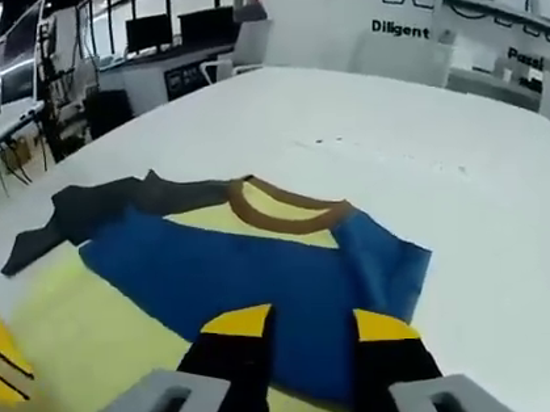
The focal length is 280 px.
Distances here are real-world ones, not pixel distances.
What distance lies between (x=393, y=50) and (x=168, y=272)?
1194 millimetres

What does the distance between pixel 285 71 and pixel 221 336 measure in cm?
99.6

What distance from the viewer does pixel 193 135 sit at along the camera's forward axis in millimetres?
480

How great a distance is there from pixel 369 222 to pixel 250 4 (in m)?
2.560

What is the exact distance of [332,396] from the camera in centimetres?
14.1

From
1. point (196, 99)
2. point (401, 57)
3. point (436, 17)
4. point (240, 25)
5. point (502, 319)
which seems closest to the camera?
point (502, 319)

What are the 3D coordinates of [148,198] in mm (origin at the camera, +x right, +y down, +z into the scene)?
(-152, -6, 311)

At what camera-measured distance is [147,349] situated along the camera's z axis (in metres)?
0.175

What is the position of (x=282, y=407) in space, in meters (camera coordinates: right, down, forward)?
(0.001, 0.128, 0.142)

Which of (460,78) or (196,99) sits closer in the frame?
(196,99)

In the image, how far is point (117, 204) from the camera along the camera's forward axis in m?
0.313

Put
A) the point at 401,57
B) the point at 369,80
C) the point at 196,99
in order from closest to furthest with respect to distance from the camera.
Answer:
the point at 196,99
the point at 369,80
the point at 401,57

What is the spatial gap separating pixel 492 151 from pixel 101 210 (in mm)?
628

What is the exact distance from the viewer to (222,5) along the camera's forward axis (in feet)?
9.735

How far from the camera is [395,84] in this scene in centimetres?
74.9

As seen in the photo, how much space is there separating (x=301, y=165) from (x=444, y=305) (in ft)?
0.826

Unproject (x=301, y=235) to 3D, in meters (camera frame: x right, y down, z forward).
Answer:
(0.025, 0.028, 0.261)

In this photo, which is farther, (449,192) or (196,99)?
(196,99)

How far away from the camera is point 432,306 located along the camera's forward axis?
0.186 meters

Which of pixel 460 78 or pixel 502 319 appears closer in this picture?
pixel 502 319

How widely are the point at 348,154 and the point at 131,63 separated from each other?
2.455 metres

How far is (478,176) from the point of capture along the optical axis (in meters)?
0.323

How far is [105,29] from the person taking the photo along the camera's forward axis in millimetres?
3974
